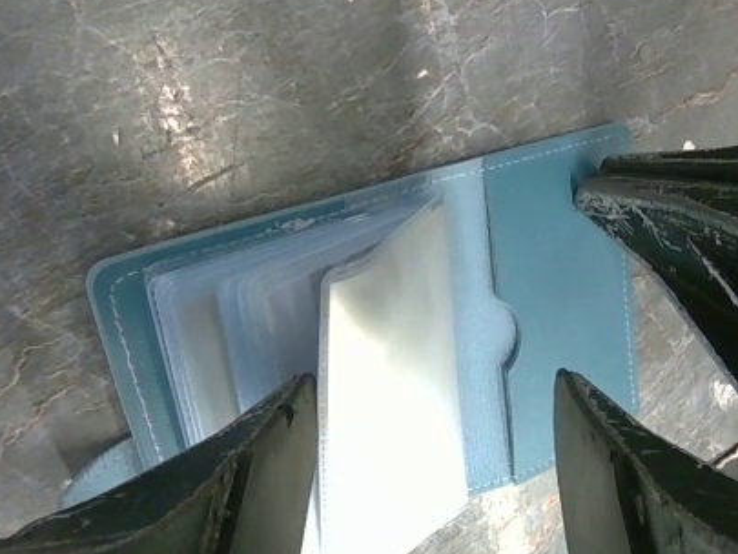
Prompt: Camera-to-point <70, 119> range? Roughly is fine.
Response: About 6 in.

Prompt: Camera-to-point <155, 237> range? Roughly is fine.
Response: About 6 in.

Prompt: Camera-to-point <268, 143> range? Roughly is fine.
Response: About 6 in.

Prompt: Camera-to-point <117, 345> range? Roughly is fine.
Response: About 6 in.

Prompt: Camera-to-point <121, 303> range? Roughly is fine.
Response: About 6 in.

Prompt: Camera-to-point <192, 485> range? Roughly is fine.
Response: About 4 in.

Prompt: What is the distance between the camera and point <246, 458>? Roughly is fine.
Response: Maybe 4 in.

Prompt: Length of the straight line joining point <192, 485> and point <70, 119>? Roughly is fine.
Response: Straight line: 3 in.

